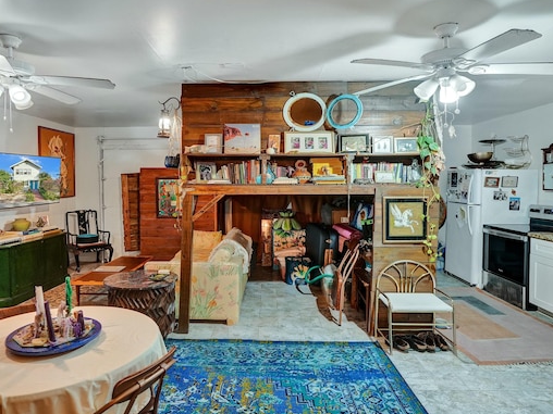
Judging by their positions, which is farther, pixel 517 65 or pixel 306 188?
pixel 306 188

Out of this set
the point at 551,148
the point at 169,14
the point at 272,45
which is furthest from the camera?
the point at 551,148

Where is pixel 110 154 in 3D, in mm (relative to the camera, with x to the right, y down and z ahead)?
(-3049, -959, 6504)

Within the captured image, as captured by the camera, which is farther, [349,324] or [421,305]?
[349,324]

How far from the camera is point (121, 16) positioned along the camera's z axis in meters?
2.15

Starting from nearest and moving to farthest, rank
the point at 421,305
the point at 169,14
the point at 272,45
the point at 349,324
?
the point at 169,14 → the point at 272,45 → the point at 421,305 → the point at 349,324

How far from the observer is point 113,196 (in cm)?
655

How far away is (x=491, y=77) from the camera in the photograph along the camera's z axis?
3601mm

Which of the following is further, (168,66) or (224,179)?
(224,179)

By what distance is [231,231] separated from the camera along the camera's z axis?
194 inches

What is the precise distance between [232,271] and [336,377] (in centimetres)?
144

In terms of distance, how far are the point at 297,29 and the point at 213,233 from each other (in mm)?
3311

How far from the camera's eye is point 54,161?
5.25m

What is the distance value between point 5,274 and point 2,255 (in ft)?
0.74

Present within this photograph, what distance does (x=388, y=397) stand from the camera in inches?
103

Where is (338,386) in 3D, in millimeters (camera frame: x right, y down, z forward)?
(442, 1306, 2716)

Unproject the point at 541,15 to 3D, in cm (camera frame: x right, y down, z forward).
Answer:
(159, -116, 230)

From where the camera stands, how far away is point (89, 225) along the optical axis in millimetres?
6483

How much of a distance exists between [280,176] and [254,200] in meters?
1.87

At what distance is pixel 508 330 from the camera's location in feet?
12.6

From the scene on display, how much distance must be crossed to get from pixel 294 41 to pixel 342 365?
2535 millimetres

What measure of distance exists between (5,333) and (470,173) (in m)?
5.40

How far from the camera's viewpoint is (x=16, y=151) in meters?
5.00
